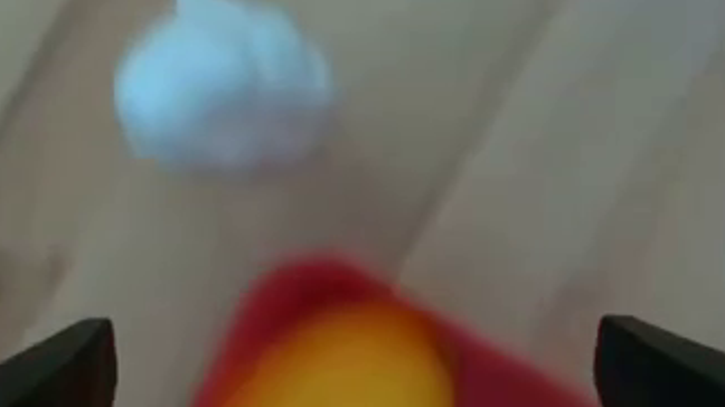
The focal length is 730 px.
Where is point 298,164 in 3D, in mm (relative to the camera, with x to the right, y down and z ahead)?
(-21, -12, 231)

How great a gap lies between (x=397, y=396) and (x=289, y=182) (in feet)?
0.27

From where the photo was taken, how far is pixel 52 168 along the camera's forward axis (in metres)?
0.23

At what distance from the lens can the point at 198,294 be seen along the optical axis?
232 millimetres

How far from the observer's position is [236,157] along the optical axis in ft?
0.66

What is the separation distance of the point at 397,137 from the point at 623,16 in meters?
0.08

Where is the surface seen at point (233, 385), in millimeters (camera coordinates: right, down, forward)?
(-35, 50, 194)

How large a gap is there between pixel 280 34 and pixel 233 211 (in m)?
0.06

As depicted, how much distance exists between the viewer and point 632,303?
237mm

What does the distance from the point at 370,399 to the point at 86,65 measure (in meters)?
0.14

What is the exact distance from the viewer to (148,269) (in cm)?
23.1

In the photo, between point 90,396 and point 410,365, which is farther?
point 410,365

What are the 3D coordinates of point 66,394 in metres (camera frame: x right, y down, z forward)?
(-0.036, 0.023, 0.084)

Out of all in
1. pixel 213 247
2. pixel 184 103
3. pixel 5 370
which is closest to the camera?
pixel 5 370

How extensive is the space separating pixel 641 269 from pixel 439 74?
8.9 cm

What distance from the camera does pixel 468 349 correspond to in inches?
9.10

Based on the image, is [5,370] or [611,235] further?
[611,235]

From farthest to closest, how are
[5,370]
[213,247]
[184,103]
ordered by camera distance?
[213,247], [184,103], [5,370]

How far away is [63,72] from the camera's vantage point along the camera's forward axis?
22.9 cm

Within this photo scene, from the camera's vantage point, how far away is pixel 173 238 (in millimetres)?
231

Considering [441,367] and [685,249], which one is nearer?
[441,367]

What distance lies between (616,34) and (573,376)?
109 mm

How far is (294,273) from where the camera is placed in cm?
23.2
